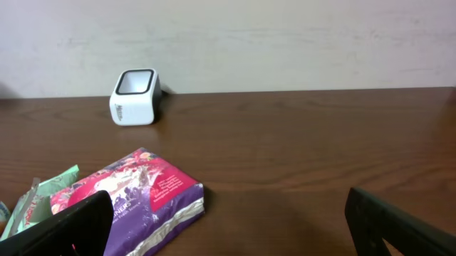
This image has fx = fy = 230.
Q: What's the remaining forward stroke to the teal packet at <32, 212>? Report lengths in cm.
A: 11.4 centimeters
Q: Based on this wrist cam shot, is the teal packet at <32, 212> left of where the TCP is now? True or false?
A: true
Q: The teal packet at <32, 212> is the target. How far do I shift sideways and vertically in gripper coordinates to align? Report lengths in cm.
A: 21.0 centimeters left / 11.6 centimeters down
